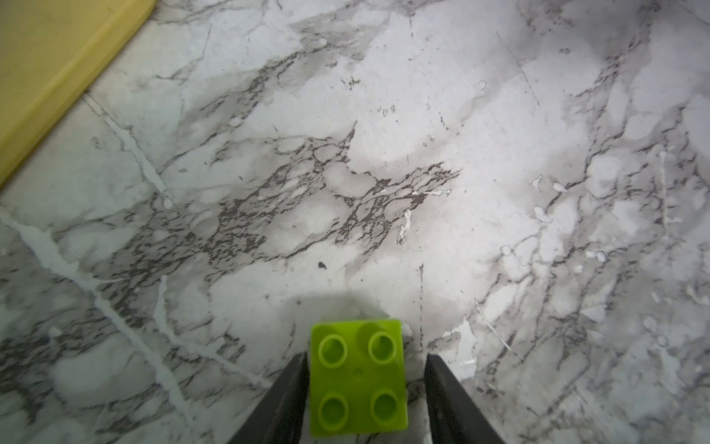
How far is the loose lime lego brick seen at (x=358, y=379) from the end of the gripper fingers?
0.7 in
